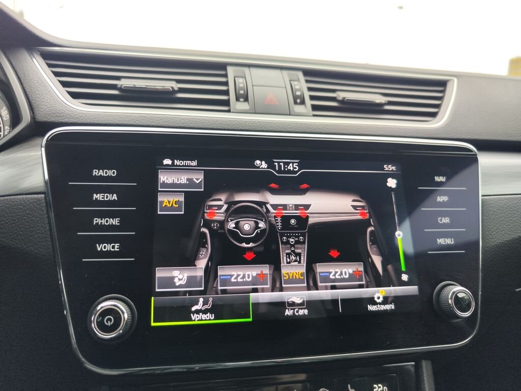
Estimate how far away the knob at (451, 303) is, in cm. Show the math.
Endpoints: (433, 301), (474, 301)
True size ≈ 2.7 cm
Apparent size = 474 − 433 = 41 px
Focal length ≈ 350 px
Distance from the camera = focal length × true size / apparent size = 350 × 2.7 / 41 = 23.0 cm
